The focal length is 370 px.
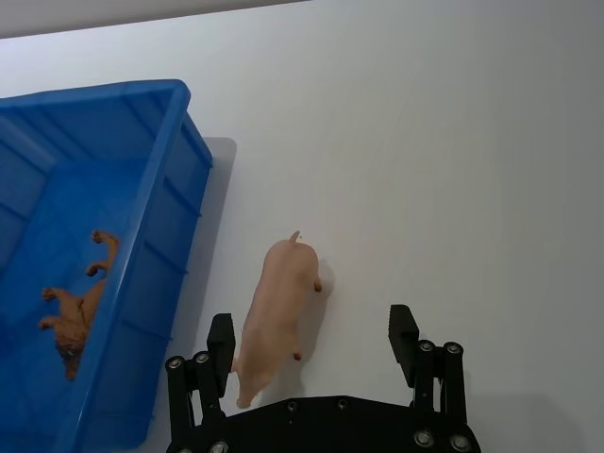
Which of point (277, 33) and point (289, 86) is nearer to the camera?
point (289, 86)

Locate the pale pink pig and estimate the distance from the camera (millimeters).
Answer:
[278, 312], 197 millimeters

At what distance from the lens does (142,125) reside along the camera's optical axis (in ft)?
0.965

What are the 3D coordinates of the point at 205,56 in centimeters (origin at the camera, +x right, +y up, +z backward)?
(-10.1, 18.3, -39.5)

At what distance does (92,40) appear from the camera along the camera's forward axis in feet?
1.489

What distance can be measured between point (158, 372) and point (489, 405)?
19.5 cm

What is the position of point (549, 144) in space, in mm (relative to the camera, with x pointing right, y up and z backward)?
(180, 59, -266)

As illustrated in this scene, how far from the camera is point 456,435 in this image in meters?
0.100

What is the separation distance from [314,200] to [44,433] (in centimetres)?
23.4

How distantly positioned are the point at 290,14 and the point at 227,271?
297 mm

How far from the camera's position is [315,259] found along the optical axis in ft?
0.705

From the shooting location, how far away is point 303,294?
20.8 centimetres

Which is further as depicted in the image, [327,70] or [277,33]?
[277,33]

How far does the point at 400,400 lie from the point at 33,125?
13.53 inches

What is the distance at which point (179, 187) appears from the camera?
0.263 metres

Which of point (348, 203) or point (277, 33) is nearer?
point (348, 203)

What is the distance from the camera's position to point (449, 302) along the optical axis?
0.227 meters

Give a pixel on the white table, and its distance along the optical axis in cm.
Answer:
(453, 142), 28.3 cm

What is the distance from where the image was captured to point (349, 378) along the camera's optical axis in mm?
217
